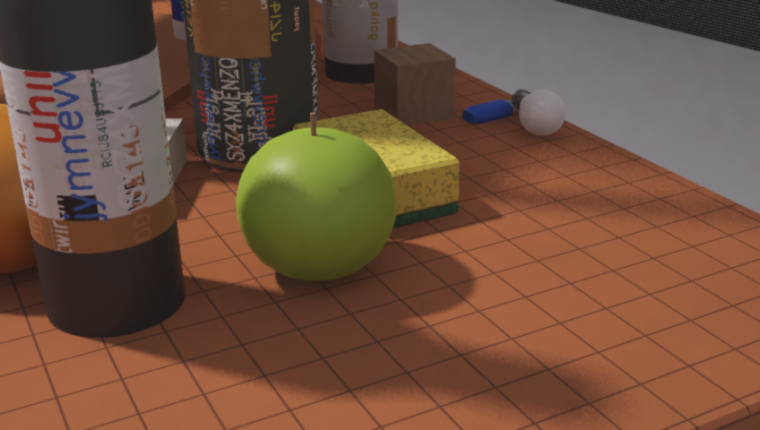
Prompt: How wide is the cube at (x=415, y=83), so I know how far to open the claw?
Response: 0.055 metres

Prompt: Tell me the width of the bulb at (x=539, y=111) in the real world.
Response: 0.028 metres

